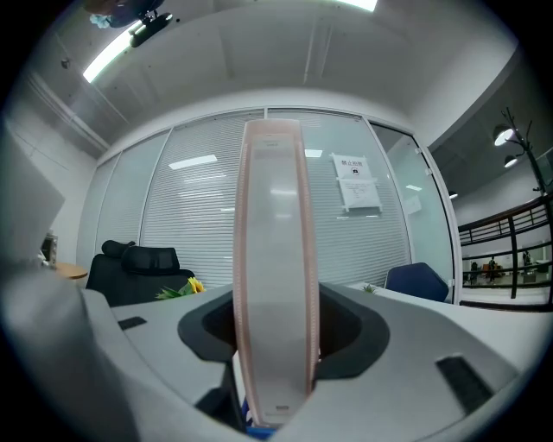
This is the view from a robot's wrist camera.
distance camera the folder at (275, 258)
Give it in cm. approx. 7.7 cm
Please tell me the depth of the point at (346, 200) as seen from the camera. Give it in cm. approx. 83.0 cm
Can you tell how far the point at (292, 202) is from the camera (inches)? approx. 3.4 in
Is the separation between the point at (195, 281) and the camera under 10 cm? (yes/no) no
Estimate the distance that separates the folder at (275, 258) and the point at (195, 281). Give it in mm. approx. 369 mm
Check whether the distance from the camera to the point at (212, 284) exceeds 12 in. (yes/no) yes
